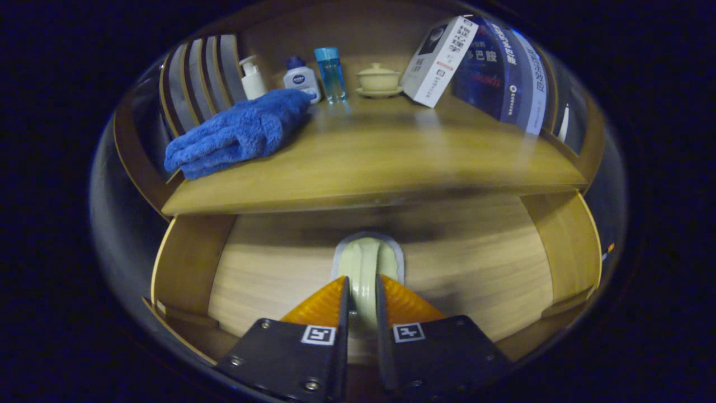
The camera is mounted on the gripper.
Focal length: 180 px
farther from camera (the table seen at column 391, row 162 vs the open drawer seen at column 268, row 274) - the open drawer
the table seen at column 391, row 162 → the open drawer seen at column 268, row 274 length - 7.8 in
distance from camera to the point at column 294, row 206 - 4.3 in
